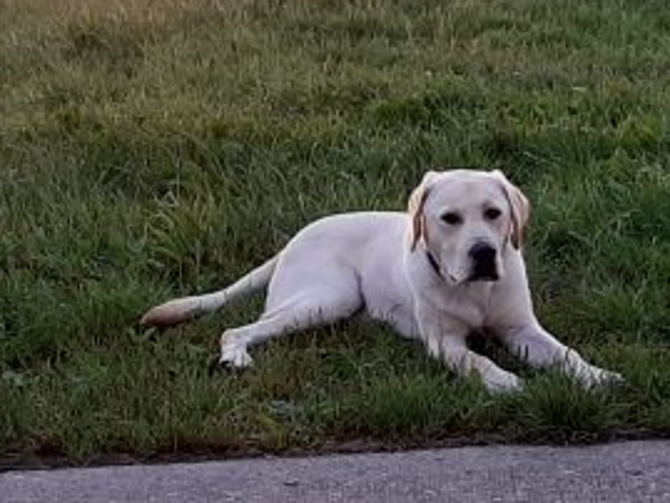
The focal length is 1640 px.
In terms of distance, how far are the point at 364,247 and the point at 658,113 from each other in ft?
7.26

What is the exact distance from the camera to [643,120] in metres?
7.01

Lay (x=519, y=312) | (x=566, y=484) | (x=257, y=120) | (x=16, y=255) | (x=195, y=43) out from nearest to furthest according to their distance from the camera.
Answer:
(x=566, y=484), (x=519, y=312), (x=16, y=255), (x=257, y=120), (x=195, y=43)

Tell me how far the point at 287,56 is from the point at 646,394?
4.47m

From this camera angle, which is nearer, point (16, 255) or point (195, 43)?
point (16, 255)

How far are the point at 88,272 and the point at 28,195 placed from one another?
0.84 metres

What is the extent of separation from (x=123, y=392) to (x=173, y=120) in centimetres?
268

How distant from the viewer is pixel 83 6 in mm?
10196

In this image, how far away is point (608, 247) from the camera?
570 centimetres

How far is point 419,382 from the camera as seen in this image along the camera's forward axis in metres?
4.63

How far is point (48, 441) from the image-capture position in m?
4.51

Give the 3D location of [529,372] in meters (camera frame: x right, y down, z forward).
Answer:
(0.59, 0.36, 4.93)

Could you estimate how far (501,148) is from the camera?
6925 millimetres

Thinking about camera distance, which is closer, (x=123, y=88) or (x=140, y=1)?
(x=123, y=88)

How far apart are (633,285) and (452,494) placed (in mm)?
1690

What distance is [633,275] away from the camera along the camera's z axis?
556 cm

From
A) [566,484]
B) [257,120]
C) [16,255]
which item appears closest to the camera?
[566,484]

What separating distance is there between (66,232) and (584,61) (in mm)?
3237

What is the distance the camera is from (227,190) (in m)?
6.55

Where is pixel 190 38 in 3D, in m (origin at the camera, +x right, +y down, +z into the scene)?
(-0.79, -1.17, 9.11)

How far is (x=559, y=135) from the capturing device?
691 cm

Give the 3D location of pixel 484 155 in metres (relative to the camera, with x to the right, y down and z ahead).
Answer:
(0.63, -0.40, 6.85)
